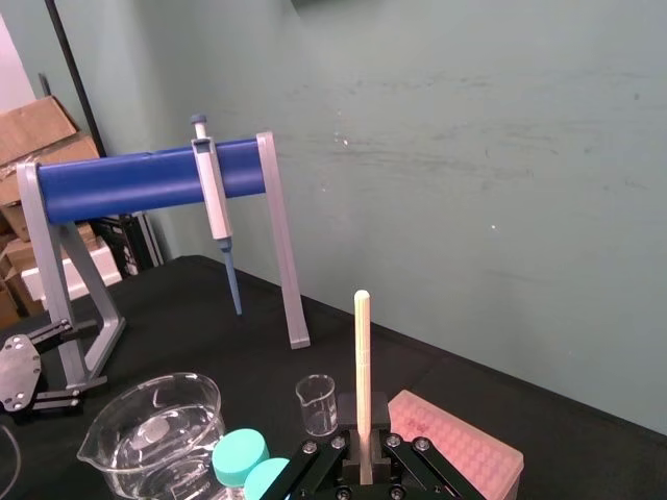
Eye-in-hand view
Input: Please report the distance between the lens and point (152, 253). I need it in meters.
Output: 1.716 m
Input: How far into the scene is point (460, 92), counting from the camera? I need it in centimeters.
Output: 65.7 cm
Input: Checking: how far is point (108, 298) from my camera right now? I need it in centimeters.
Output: 61.4 cm
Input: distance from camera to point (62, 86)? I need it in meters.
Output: 1.888 m
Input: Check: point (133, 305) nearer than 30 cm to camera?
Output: no
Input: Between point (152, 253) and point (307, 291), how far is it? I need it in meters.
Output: 0.903 m
